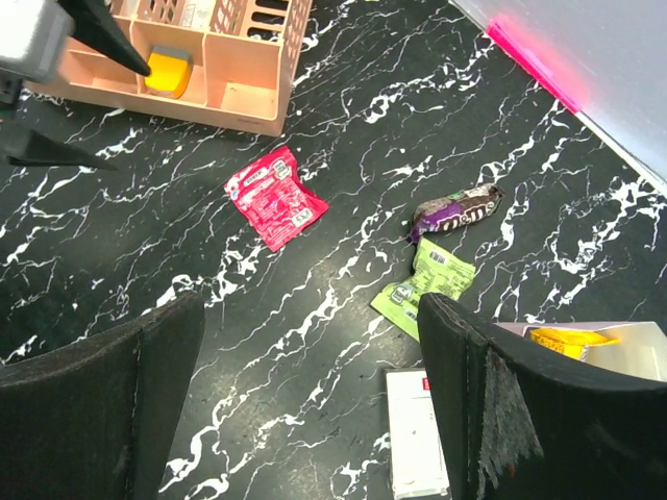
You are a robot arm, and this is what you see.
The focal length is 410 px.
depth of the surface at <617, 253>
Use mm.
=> 477 mm
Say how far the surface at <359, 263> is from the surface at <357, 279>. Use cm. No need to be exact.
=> 2 cm
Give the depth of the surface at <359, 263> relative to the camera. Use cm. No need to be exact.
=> 47 cm
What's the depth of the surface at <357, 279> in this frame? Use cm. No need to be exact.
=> 47 cm
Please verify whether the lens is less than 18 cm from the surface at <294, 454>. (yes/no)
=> No
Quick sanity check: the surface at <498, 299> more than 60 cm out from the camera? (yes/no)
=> No
